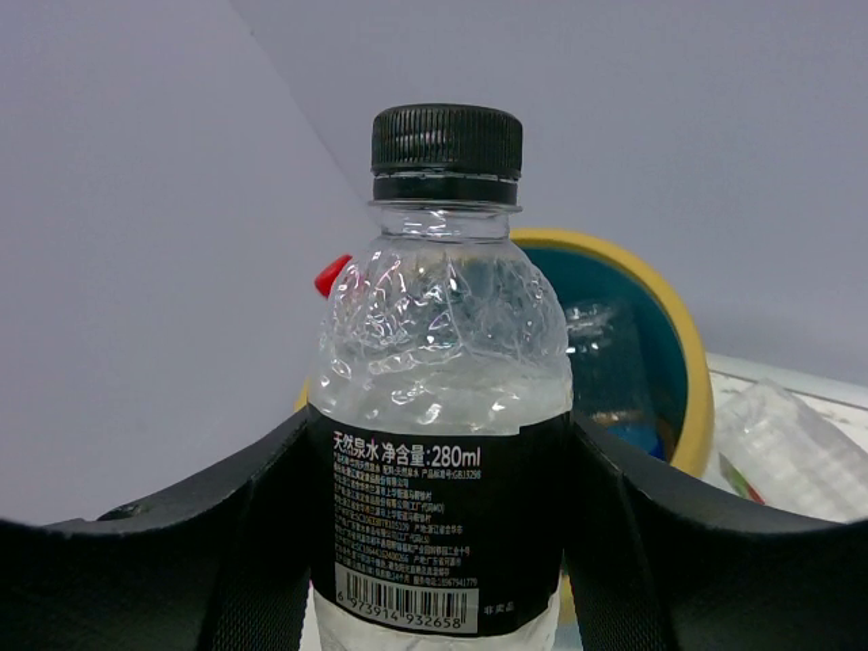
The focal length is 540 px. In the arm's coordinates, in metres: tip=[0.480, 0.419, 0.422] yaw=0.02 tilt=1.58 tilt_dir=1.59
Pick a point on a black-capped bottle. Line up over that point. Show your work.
Black-capped bottle: pixel (445, 448)
Spot straight below the gripper: (439, 398)
Offset right in the picture ≈ 0.017 m
Offset up in the picture ≈ -0.038 m
Picture right, in the arm's axes = (cos(yaw), sin(yaw)) = (cos(0.02), sin(0.02)) = (1.000, 0.020)
Picture up, in the arm's axes = (-sin(yaw), cos(yaw)) = (-0.020, 1.000)
Move = offset right × picture right + offset up × picture up = 0.017 × (1.000, 0.020) + (-0.038) × (-0.020, 1.000) = (0.018, -0.038) m
Goal = tip + move = (0.480, 0.419) + (0.018, -0.038) = (0.498, 0.381) m
Length of the move = √(0.018² + (-0.038)²) = 0.042 m
Lined up before moving (within 0.02 m)? 0.042 ≥ 0.02, so no
